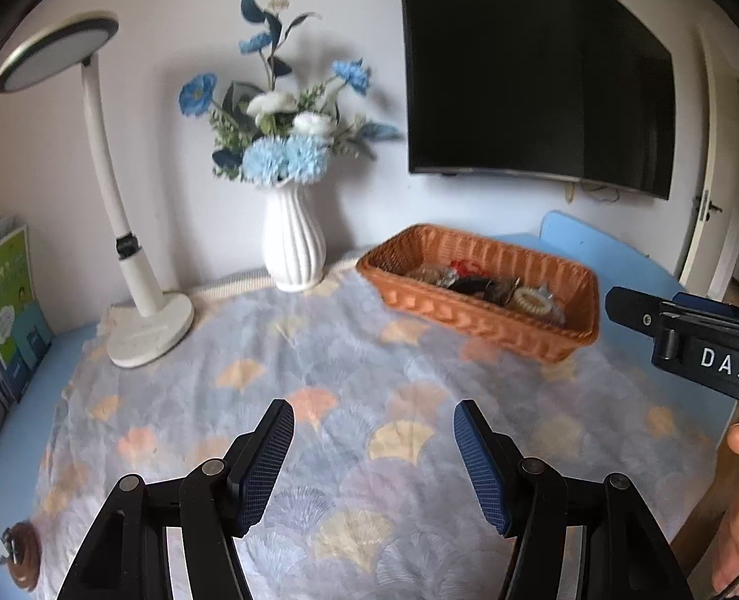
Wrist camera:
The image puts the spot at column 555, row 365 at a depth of 29.8 cm.
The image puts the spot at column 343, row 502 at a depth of 19.7 cm.
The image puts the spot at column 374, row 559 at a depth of 15.7 cm.
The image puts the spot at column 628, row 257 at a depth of 41.1 cm.
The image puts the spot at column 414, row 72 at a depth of 33.7 cm.
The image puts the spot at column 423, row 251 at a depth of 48.8 cm.
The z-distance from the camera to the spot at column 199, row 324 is 39.9 cm.
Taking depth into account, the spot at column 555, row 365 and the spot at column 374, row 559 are 27.1 cm apart.
